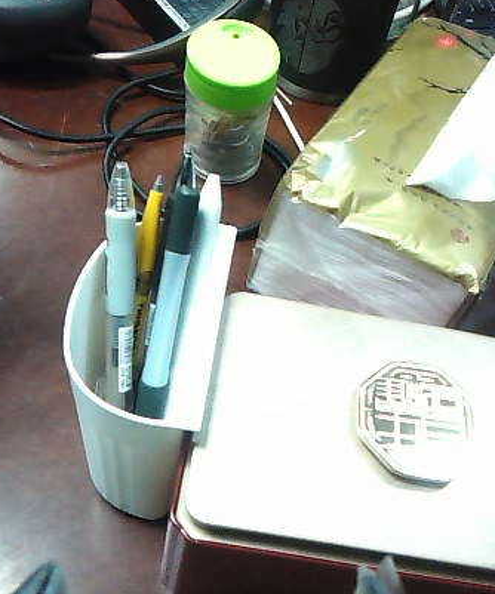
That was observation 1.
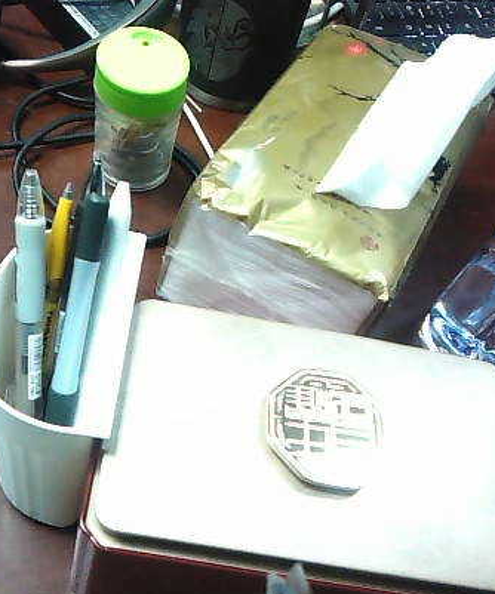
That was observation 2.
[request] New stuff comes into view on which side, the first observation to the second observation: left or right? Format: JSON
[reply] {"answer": "right"}
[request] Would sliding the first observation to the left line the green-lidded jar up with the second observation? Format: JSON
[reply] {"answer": "yes"}
